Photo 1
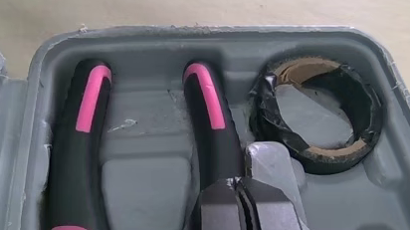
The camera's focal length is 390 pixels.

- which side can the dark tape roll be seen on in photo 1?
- Right.
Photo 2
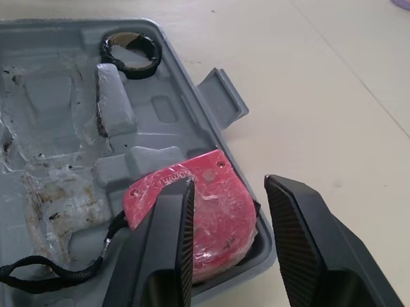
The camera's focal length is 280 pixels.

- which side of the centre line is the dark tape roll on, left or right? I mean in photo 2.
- Left.
